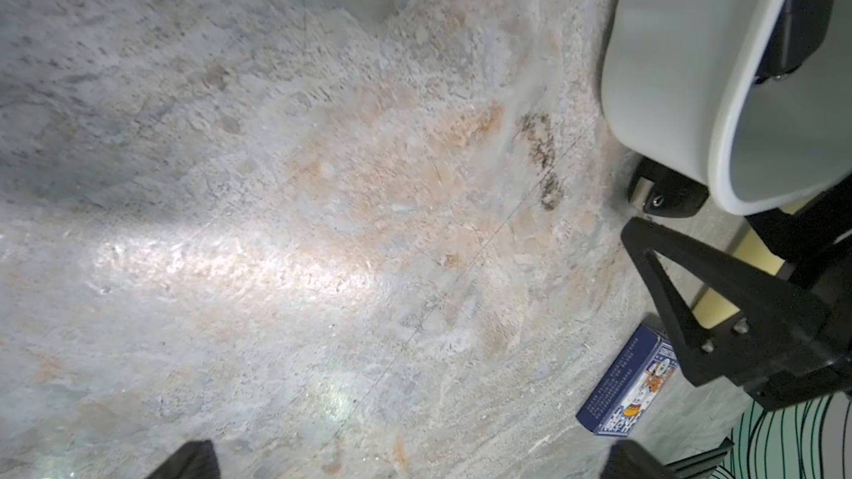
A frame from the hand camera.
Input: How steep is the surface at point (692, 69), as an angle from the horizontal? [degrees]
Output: 80 degrees
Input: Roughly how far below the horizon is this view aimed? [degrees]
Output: 48 degrees
